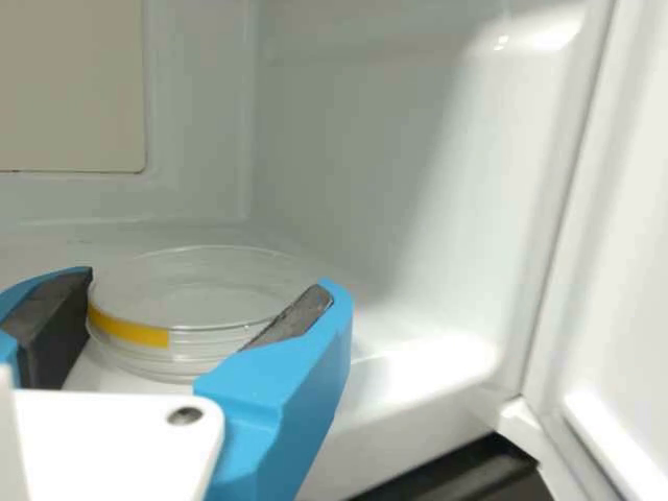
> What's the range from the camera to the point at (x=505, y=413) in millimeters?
219 mm
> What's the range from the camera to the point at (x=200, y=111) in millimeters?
360 mm
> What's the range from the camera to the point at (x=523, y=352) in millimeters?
216 mm
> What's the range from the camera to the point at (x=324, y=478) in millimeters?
177 mm
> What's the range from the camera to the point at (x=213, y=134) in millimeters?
370 mm
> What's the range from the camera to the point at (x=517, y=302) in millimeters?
209 mm
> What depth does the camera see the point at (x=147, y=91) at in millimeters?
335 mm
